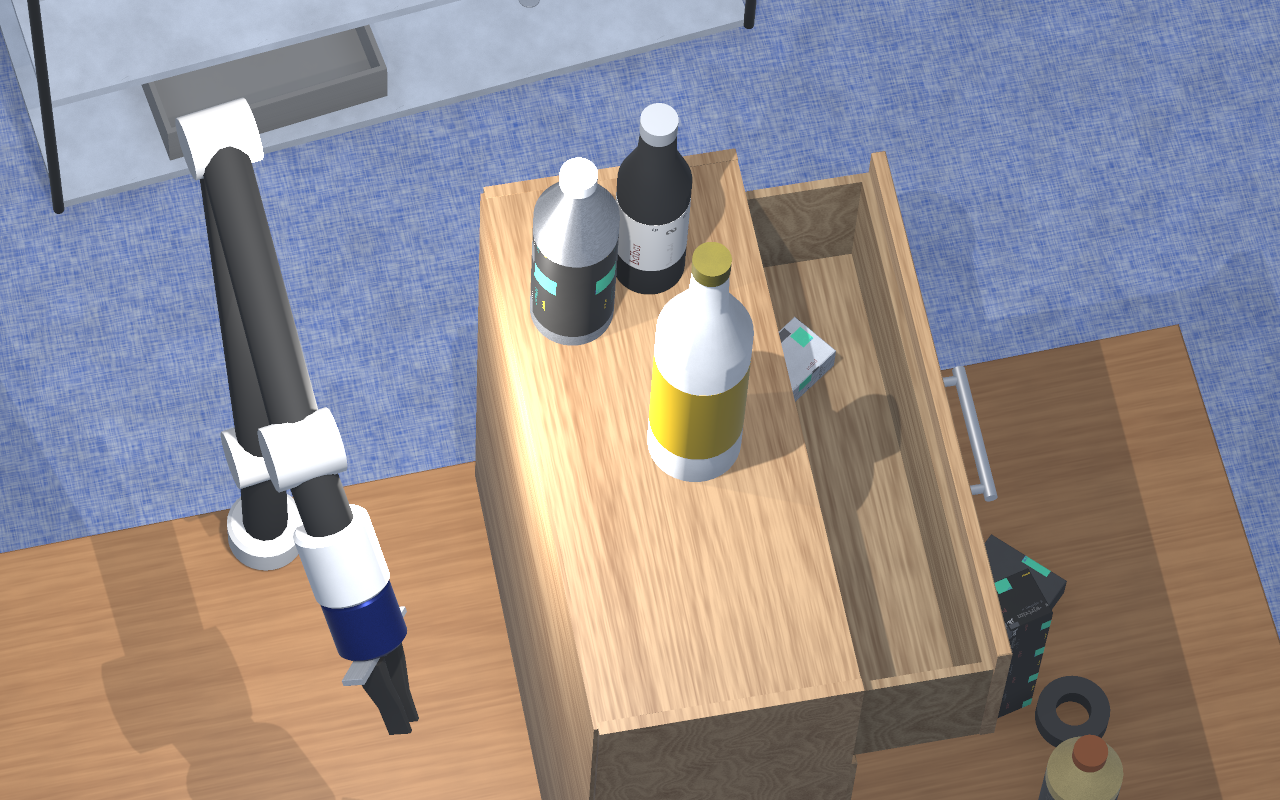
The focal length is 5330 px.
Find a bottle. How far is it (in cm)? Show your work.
Pixel: (1082, 771)
Edge pixels: (1046, 767), (1122, 767)
Size in the image = 1122 − 1046 = 76 px
Actual size ≈ 6.6 cm
Depth = focal length × actual size ÷ size in the image = 5330 × 6.6 ÷ 76 = 462.9 cm
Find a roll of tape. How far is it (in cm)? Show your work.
Pixel: (1076, 694)
Edge pixels: (1035, 716), (1108, 701)
Size in the image = √((1108 − 1035)² + (716 − 701)²) = 75 px
Actual size ≈ 6.7 cm
Depth = focal length × actual size ÷ size in the image = 5330 × 6.7 ÷ 75 = 476.1 cm
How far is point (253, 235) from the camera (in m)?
4.265
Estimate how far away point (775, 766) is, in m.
4.303
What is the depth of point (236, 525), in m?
4.788
